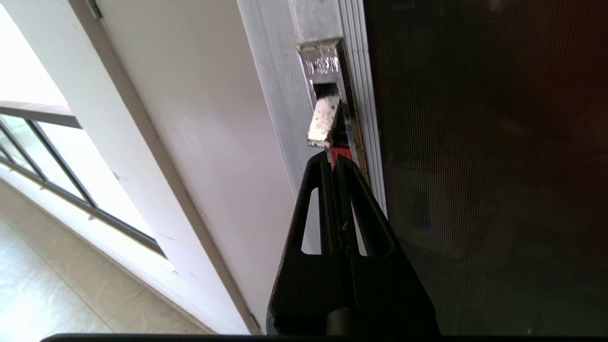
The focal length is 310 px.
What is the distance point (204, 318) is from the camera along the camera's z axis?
1.495 meters

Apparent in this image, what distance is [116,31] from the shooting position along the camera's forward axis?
640 millimetres

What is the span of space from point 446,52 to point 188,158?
0.619 meters

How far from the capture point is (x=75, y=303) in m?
2.089

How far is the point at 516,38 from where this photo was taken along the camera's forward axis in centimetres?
27.8

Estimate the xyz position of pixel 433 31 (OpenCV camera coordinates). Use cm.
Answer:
(13.1, -14.5, 31.1)

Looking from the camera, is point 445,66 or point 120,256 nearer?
point 445,66

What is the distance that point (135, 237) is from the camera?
65.02 inches

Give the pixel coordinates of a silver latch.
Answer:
(325, 107)

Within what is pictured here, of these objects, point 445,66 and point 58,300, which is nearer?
point 445,66

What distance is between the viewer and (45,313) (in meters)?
2.091

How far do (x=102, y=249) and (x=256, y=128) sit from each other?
2329 mm

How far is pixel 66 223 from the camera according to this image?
9.065 feet

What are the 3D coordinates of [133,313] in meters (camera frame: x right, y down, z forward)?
(-1.051, 0.853, 1.899)

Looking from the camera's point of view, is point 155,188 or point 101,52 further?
point 155,188

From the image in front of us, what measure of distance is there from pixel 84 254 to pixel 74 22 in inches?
96.96

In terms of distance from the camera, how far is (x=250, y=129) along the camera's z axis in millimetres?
554

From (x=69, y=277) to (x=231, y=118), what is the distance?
8.425 ft
